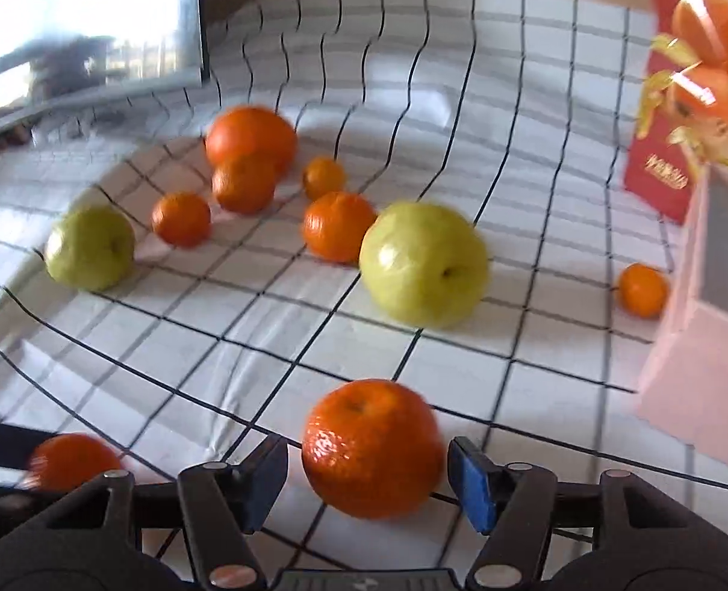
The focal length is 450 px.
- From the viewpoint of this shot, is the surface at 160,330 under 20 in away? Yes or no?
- yes
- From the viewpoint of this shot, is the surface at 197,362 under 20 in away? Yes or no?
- yes
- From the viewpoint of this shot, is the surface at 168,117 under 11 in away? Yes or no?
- no
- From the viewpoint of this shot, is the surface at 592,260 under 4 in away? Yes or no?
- no
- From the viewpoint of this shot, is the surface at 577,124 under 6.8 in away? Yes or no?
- no
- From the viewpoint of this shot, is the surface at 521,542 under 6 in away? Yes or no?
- yes
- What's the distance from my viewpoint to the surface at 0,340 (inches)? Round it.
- 9 in
